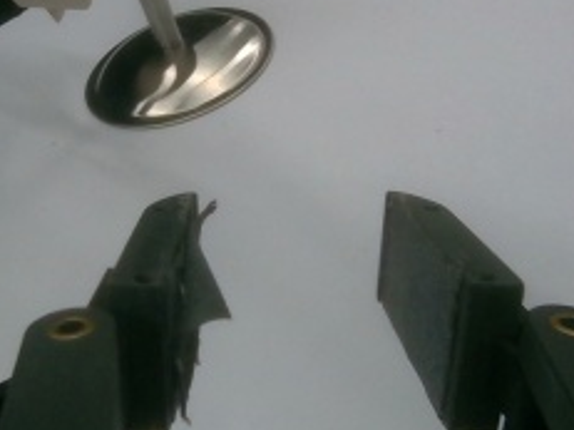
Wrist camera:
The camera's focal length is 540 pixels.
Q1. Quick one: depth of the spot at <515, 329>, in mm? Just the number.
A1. 74

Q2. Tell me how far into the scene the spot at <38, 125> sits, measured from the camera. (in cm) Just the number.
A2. 37.6

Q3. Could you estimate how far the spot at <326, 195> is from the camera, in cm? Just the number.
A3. 28.8

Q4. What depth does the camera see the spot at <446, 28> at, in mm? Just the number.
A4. 364

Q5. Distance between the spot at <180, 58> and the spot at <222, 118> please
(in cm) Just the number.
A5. 6.6

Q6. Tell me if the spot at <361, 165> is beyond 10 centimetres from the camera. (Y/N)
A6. Y

